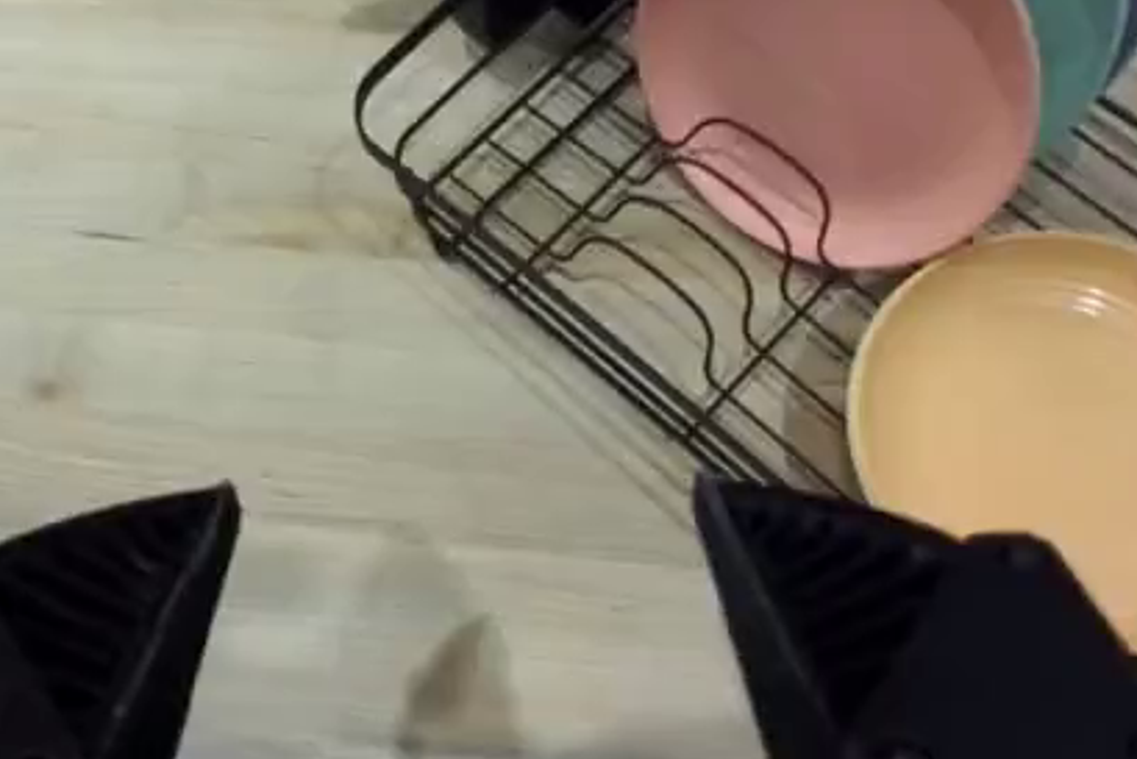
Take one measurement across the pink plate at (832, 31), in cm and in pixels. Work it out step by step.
Physical size ≈ 16.5 cm
Opposite edges: (649, 94), (1035, 94)
Size in the image = 1035 - 649 = 386 px
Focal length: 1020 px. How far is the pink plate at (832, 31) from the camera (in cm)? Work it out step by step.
Depth = focal length · physical size / size in the image = 1020 · 16.5 / 386 = 43.6 cm
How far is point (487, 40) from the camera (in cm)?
49.2
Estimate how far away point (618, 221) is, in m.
0.498
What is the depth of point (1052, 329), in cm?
43.9
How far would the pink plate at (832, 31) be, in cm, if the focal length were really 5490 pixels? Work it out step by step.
Depth = focal length · physical size / size in the image = 5490 · 16.5 / 386 = 234.7 cm
